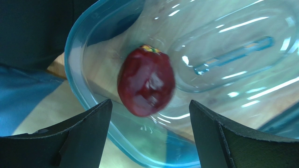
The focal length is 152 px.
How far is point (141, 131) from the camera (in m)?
0.248
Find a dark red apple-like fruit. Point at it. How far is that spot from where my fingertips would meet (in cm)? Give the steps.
Where the fingertips would meet: at (150, 104), depth ≈ 14.9 cm
Dark red apple-like fruit: at (146, 81), depth ≈ 19.1 cm
Forward = object depth − fingertip depth = 19.1 − 14.9 = 4.2 cm
Right of the fingertips ≈ -0.6 cm
Down from the fingertips ≈ -2.4 cm
Distance = √(forward² + right² + down²) = √(4.2² + (-0.6)² + (-2.4)²) = 4.9 cm
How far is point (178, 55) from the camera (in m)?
0.221
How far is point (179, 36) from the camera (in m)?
0.207
